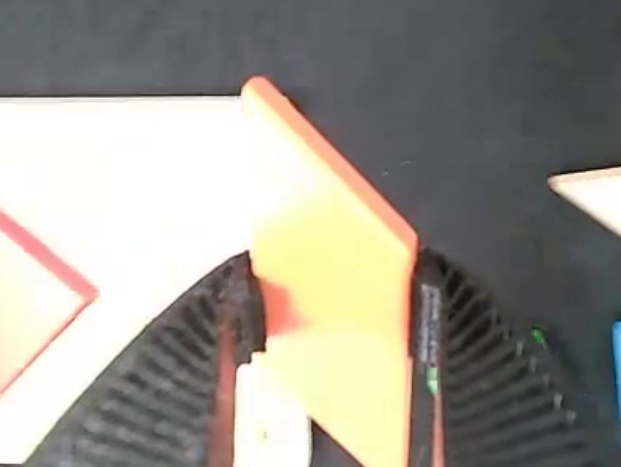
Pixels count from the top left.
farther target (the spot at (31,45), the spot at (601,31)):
The spot at (31,45).
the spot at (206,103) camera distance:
20.3 cm.
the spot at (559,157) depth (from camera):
19.2 cm.
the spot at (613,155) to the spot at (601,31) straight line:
3.4 cm.
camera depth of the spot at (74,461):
8.8 cm.
